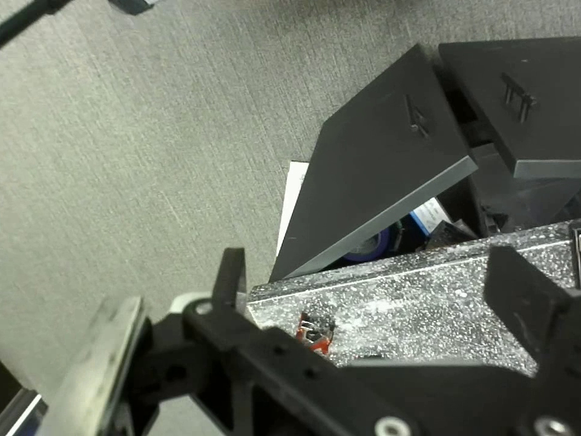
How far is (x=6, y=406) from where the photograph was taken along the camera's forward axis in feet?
7.618

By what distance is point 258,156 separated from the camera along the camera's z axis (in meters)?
1.460

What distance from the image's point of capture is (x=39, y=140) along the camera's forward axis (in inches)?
62.06

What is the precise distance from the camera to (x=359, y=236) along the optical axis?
1.784ft

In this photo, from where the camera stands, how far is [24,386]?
238.8cm

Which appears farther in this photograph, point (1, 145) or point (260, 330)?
point (1, 145)

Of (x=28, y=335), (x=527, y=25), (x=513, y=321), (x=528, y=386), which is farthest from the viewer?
(x=28, y=335)

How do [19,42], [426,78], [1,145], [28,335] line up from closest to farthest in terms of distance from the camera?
[426,78], [19,42], [1,145], [28,335]

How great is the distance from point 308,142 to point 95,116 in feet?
2.385

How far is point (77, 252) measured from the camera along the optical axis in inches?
72.03

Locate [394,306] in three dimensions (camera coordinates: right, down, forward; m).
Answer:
(0.125, 0.106, 0.531)

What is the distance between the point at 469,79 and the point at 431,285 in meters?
0.418

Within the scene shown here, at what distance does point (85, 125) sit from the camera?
1513mm

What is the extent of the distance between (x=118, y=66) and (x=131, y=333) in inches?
57.98

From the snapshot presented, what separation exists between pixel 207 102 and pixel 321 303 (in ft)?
3.319

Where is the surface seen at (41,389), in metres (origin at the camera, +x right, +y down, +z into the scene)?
(-1.341, 0.925, 2.387)

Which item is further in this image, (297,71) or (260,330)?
(297,71)

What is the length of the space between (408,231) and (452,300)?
0.381m

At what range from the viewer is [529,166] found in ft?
1.512

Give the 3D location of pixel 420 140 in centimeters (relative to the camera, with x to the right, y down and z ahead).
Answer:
(17.6, -10.5, 60.3)

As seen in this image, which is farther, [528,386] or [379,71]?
[379,71]

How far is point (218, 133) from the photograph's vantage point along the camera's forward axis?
1.445m

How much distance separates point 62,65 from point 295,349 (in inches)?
63.07
